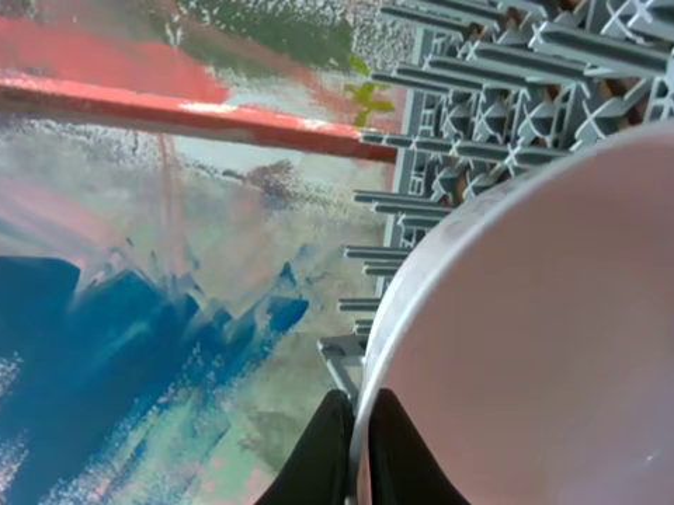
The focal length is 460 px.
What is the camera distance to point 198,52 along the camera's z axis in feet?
1.56

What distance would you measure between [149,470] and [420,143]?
543 millimetres

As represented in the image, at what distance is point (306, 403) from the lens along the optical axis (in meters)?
0.64

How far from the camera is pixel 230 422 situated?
2.032ft

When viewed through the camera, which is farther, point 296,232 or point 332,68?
point 296,232

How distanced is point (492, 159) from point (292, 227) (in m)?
0.29

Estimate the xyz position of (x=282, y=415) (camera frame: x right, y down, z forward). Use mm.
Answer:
(-75, 228, 638)

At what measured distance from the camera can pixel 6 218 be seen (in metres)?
0.47

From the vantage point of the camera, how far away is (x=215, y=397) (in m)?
0.60

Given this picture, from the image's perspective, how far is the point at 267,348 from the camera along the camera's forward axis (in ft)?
1.97

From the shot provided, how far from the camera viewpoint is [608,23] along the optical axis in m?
0.24

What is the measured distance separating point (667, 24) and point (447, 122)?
0.25m

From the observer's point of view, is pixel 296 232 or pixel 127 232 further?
pixel 296 232

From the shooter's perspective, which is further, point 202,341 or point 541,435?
point 202,341

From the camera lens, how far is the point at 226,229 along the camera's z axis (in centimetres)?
53.9

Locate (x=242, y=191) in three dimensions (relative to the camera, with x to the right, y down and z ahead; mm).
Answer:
(-109, -71, 532)

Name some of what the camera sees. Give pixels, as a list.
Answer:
- white bowl [575,323]

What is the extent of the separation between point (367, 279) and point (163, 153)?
29.0cm
